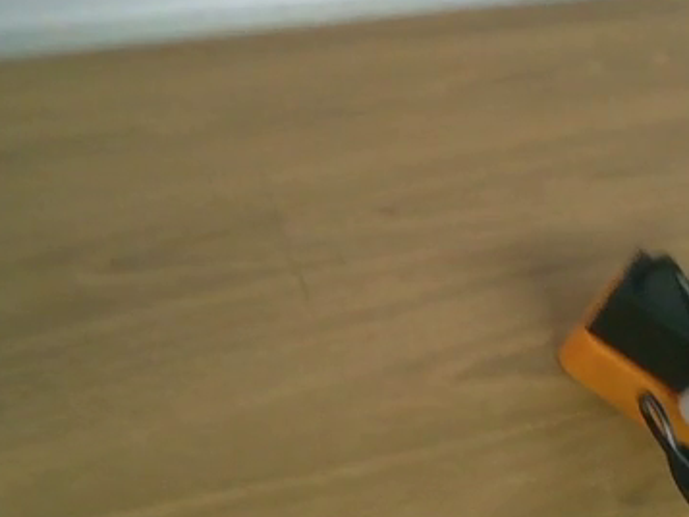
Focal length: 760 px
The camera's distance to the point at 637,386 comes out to 30 cm.
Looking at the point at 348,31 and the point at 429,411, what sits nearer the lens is the point at 429,411.
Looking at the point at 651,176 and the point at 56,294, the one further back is the point at 651,176.
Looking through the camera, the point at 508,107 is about 41 cm away.
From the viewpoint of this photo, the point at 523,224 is 37 cm away.
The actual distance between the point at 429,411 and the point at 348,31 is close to 22 cm.
